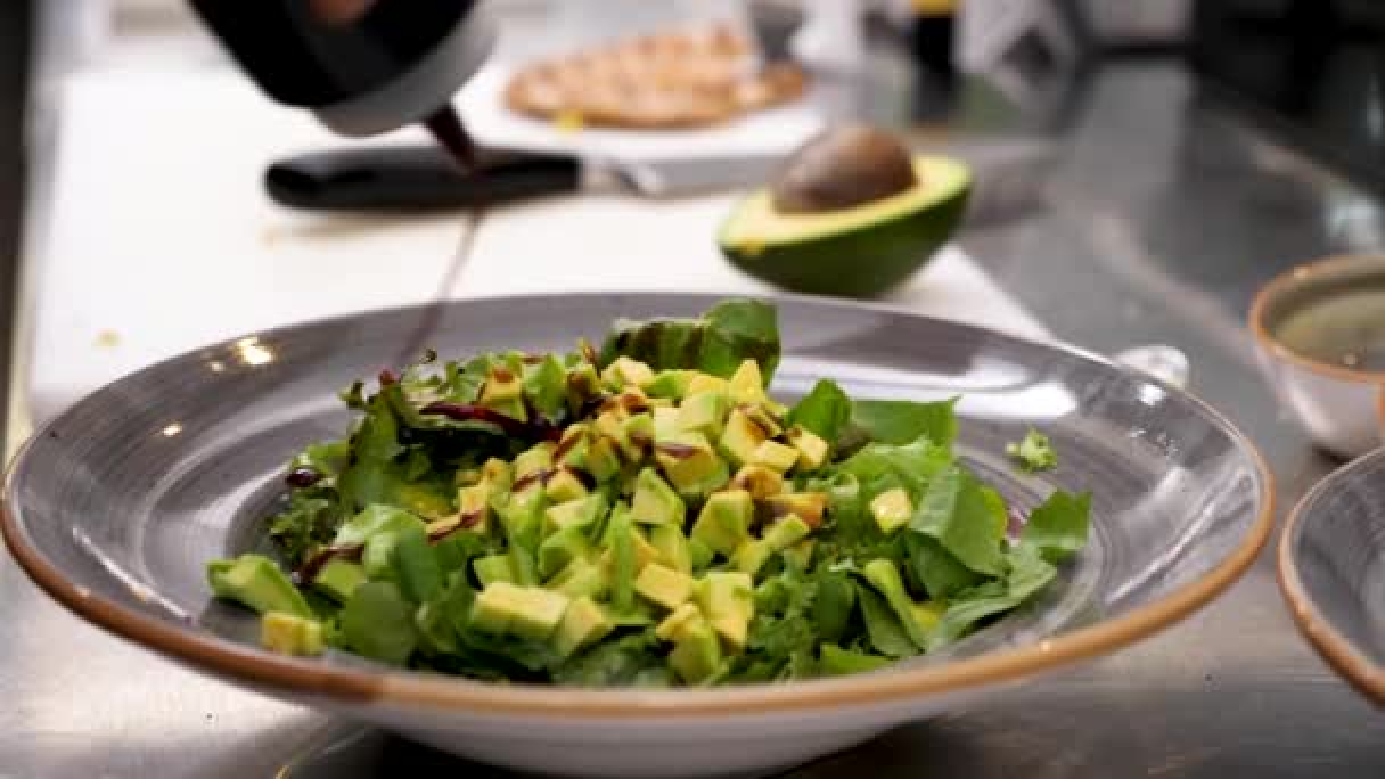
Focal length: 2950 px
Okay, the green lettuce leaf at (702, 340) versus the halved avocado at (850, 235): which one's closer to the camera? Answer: the green lettuce leaf
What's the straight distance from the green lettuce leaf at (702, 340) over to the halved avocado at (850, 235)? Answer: 24.3 centimeters
